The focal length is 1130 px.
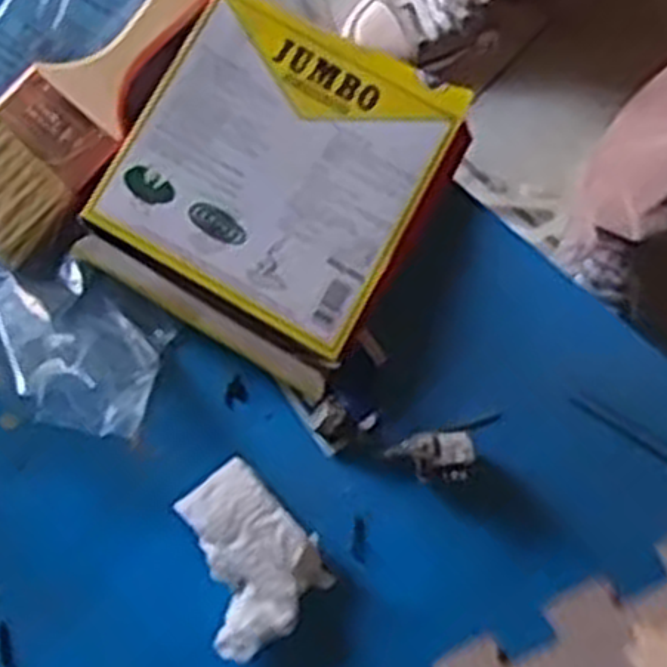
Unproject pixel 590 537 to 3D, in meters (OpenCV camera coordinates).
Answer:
(0.112, 0.087, 0.549)

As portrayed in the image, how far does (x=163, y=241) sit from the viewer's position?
1.717ft

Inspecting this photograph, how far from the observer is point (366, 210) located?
0.541 m

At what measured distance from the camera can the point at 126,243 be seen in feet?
1.714

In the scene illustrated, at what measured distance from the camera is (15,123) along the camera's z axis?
1.744ft

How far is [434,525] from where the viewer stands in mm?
559

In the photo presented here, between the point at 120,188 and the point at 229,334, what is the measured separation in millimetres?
85

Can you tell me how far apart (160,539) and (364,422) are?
110mm

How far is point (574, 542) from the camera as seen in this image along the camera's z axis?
0.556 metres

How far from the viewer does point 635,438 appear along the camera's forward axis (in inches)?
22.29

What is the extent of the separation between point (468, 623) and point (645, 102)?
0.538 metres

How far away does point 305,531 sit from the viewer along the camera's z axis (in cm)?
53.9

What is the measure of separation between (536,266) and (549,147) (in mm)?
506

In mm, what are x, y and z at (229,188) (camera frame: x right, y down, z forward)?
(-49, -68, 531)

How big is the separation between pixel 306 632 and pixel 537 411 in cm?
14.7

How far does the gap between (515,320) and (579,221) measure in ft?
1.401

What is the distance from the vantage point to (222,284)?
1.732 ft

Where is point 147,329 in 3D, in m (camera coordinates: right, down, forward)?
(-0.090, -0.002, 0.546)
